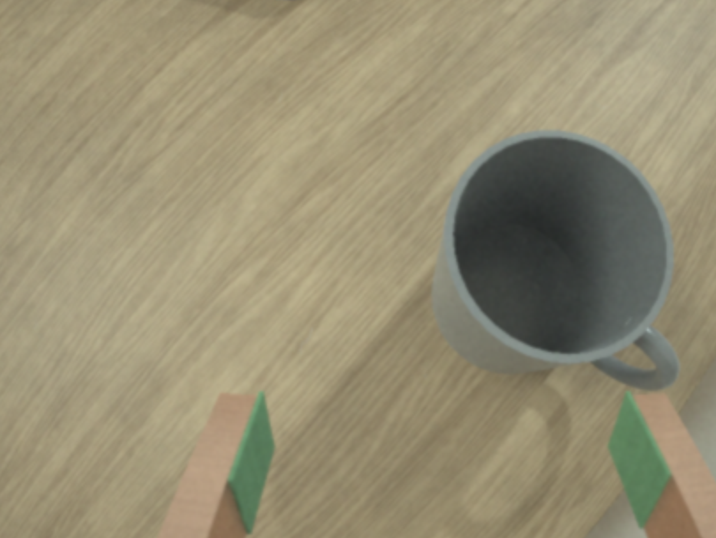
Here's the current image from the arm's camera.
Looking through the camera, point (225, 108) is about 313 mm away.
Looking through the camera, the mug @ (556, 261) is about 264 mm away.
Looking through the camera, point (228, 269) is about 286 mm away.
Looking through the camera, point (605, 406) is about 246 mm away.
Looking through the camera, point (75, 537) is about 257 mm away.
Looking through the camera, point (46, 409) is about 278 mm away.
